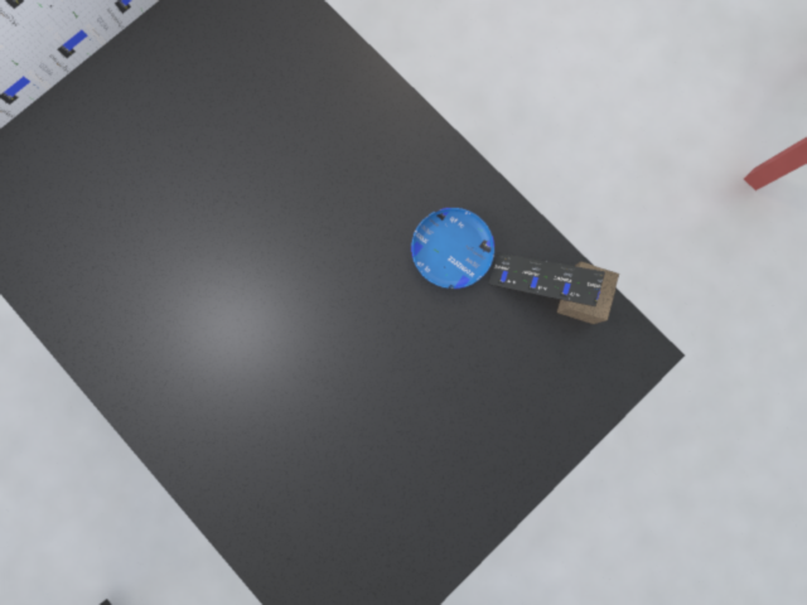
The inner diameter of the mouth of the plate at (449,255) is 16.9 centimetres.
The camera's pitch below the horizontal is 82 deg.
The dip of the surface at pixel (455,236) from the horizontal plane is 0 deg.
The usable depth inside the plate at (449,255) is 2.0 centimetres.
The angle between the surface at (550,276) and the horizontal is 26 deg.
